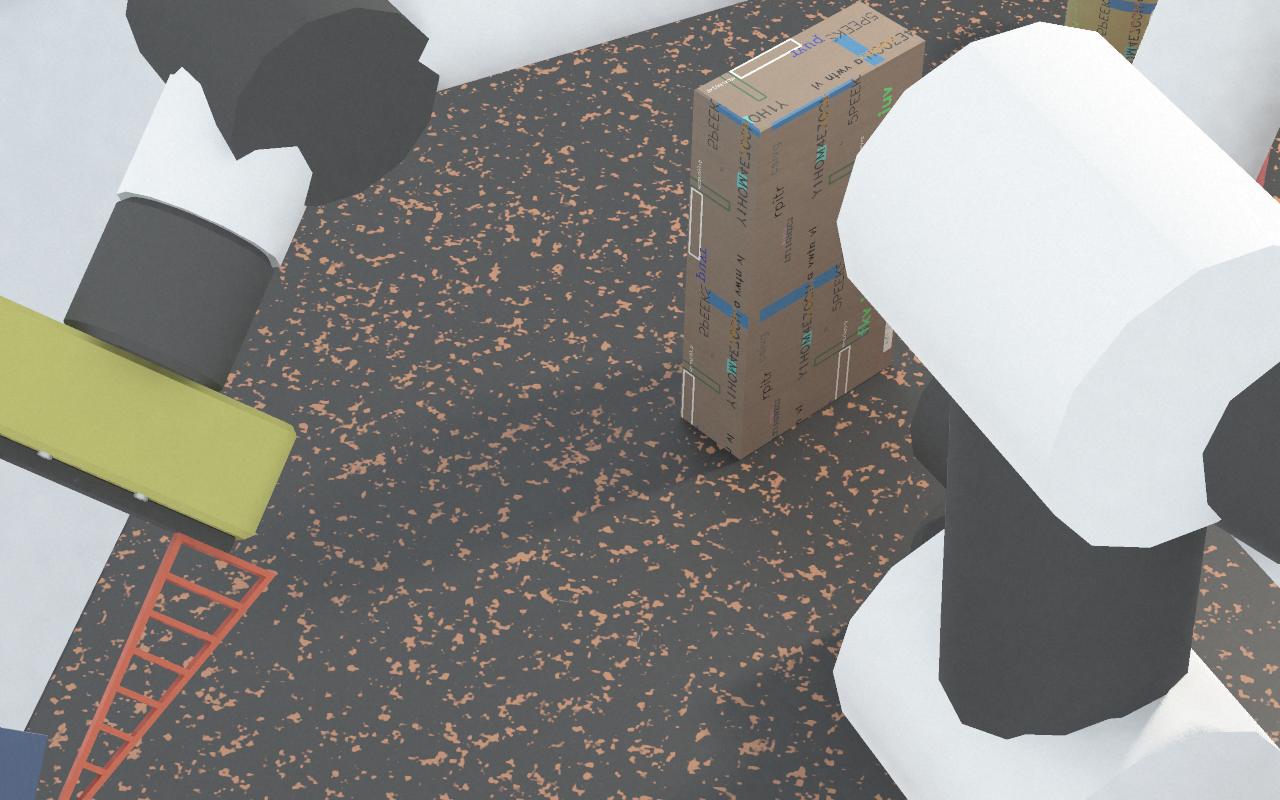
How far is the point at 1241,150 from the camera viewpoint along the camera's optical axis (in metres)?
1.107

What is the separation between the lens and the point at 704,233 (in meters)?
1.282

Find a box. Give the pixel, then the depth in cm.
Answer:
[781, 228], 126.8 cm

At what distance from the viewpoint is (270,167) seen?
3.296ft

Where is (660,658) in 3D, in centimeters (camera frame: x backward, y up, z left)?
(-125.2, -10.7, -0.8)

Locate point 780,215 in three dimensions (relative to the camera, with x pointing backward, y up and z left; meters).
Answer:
(-1.262, 0.077, -0.058)

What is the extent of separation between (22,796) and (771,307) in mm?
431

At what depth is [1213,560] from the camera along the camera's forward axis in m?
1.302

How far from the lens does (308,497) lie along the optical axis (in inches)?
51.89

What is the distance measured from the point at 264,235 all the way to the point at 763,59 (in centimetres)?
31.7

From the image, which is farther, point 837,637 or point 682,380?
point 682,380

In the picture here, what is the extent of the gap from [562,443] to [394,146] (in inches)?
13.21

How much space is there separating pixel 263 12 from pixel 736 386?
0.385 metres

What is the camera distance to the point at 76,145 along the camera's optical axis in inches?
113.38

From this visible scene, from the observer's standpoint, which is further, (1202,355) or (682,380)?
(682,380)

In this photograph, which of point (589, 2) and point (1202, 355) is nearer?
point (1202, 355)

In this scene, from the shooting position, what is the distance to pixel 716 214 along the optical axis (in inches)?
49.96

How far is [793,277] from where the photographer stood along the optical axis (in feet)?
4.245
